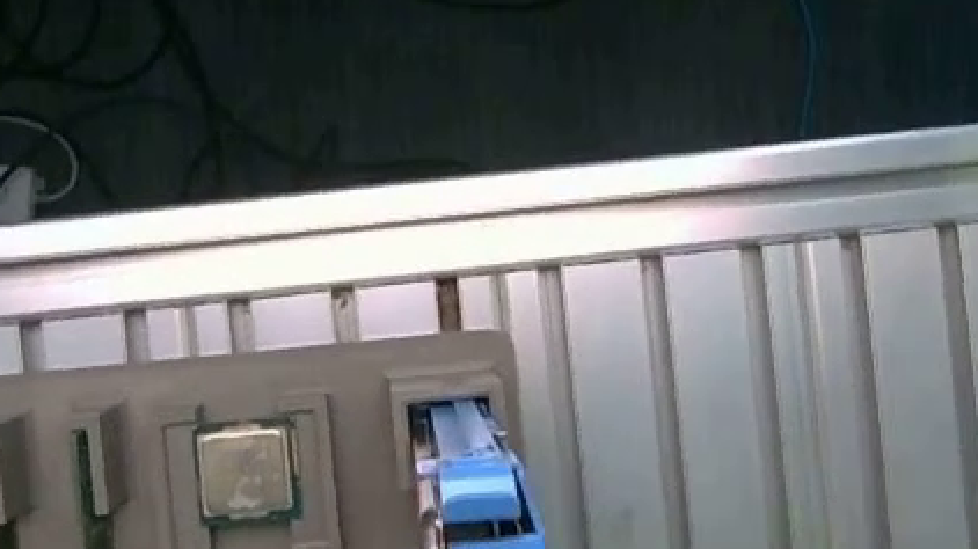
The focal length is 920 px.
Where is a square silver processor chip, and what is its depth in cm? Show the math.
Location: (244, 459)
Opposite edges: (242, 425), (250, 519)
Size in pixels = sqrt((250 - 242)^2 + (519 - 425)^2) = 94 px
Actual size ≈ 3.4 cm
Distance from the camera = focal length * actual size / size in pixels = 920 * 3.4 / 94 = 33.3 cm
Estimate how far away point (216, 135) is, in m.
1.140
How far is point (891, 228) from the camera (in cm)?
35.6
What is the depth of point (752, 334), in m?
0.354
